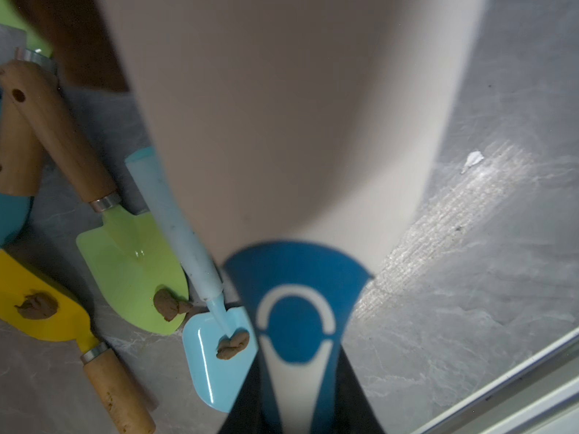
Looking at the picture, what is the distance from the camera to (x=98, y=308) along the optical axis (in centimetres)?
22.8

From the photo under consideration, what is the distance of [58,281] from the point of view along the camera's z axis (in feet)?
0.754

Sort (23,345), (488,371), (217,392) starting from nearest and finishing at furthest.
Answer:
(488,371) → (217,392) → (23,345)

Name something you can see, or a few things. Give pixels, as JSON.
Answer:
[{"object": "cream-white brush", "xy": [293, 131]}]

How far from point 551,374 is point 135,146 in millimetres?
331

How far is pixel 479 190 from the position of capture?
13.9 cm

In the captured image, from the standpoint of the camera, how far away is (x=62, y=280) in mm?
228

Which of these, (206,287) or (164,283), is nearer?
(206,287)

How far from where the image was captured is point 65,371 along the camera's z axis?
260 millimetres

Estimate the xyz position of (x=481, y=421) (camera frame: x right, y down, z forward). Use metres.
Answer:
(0.150, 0.149, 0.185)

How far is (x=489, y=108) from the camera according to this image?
0.421 feet

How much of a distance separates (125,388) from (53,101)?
0.704 feet

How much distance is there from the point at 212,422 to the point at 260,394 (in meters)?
0.220

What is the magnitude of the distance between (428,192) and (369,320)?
0.094 metres

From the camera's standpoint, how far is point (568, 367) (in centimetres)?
16.0

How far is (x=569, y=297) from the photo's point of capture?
0.143 m

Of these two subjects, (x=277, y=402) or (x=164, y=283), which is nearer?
(x=277, y=402)

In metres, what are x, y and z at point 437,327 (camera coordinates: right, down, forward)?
(0.104, 0.072, 0.166)
